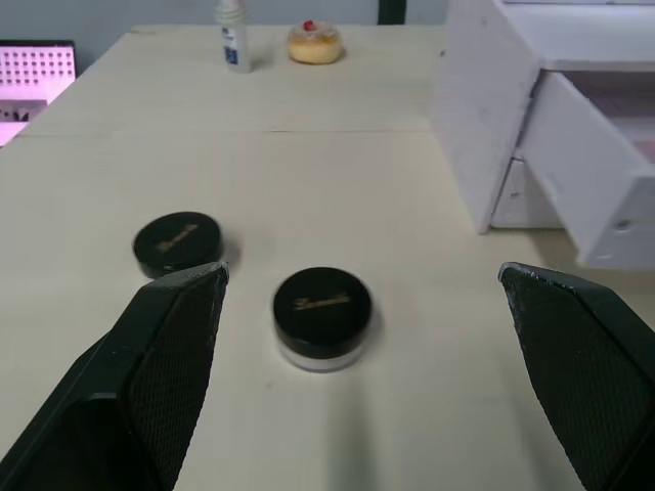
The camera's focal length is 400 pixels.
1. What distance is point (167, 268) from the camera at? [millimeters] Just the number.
250
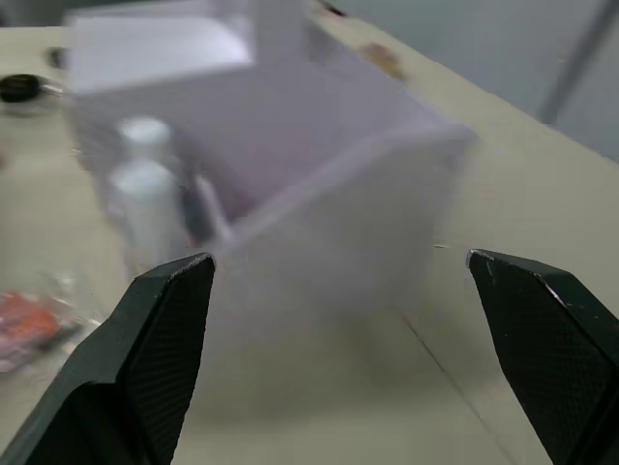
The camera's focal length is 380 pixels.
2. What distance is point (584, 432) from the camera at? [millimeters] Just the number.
61
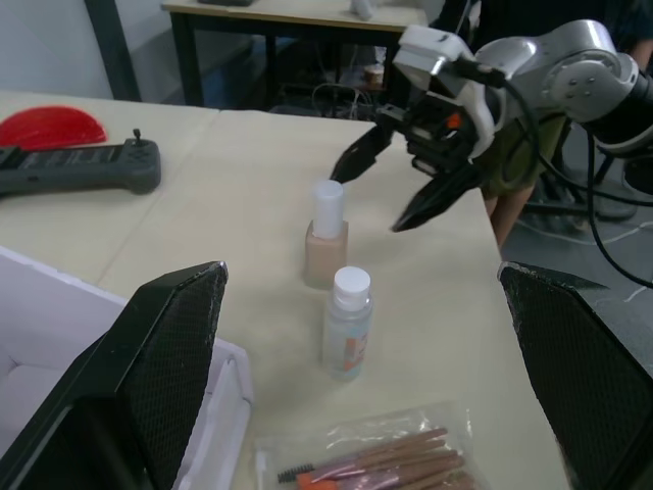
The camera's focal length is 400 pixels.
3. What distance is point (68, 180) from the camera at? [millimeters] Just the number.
453
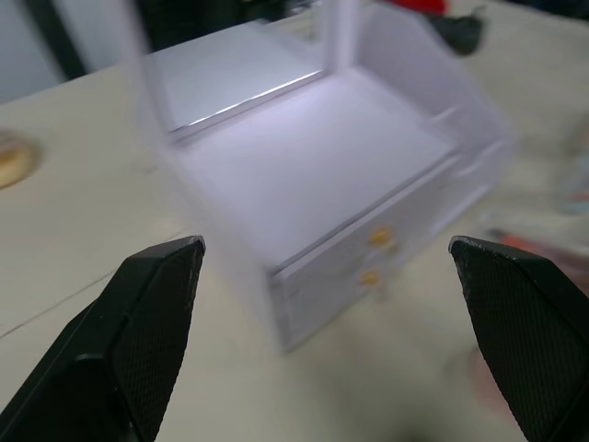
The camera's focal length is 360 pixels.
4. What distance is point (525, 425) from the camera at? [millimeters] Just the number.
69
